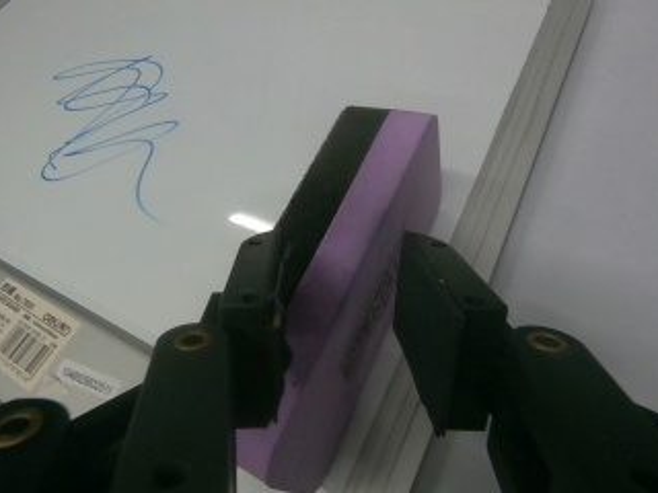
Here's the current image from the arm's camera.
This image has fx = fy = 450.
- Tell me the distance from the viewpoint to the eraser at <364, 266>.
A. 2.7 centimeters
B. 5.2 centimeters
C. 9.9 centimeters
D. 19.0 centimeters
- C
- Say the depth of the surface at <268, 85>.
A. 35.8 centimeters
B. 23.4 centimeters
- B
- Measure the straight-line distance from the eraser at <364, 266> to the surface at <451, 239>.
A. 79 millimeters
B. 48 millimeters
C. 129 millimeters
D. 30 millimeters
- A
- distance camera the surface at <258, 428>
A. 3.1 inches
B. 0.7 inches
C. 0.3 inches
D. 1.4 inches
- A
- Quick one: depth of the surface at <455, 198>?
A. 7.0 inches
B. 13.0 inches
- A
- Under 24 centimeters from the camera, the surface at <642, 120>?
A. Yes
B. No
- A
